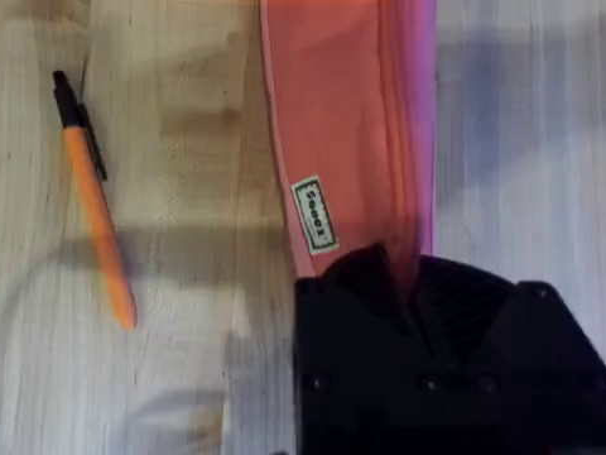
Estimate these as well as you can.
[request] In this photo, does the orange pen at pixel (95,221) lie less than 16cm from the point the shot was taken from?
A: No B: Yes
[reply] A
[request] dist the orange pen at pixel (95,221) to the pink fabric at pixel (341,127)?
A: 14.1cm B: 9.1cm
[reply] A
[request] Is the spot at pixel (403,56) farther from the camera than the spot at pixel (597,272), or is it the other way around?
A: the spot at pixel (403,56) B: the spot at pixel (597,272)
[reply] B
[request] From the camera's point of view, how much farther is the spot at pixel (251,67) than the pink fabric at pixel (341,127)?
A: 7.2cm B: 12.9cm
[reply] A
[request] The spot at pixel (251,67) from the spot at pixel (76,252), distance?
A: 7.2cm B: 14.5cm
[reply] B
